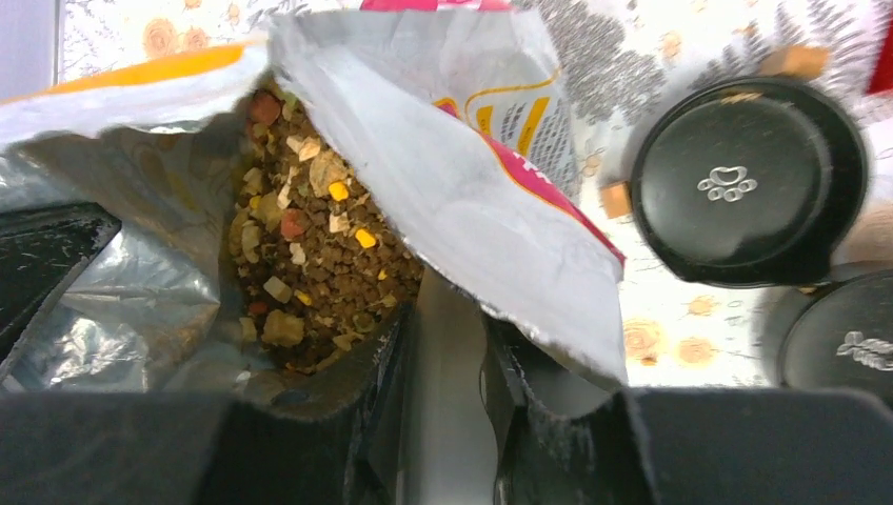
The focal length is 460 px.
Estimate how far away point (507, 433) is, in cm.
8.3
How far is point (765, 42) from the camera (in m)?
0.30
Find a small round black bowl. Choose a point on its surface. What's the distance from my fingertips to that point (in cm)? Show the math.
Where the fingertips would meet: at (448, 313), depth: about 14.9 cm
Small round black bowl: at (749, 181), depth: about 29.7 cm
Ahead = object depth - fingertip depth = 29.7 - 14.9 = 14.8 cm
Right of the fingertips: about 19.7 cm
Down from the fingertips: about -6.8 cm
Total distance = sqrt(ahead^2 + right^2 + down^2) = sqrt(14.8^2 + 19.7^2 + (-6.8)^2) = 25.6 cm
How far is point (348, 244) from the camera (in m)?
0.24
